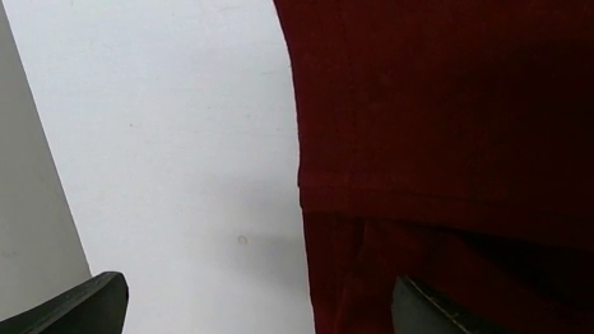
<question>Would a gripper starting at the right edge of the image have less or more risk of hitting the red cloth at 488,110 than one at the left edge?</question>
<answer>more</answer>
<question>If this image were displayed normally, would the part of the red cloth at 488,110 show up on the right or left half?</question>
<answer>right</answer>
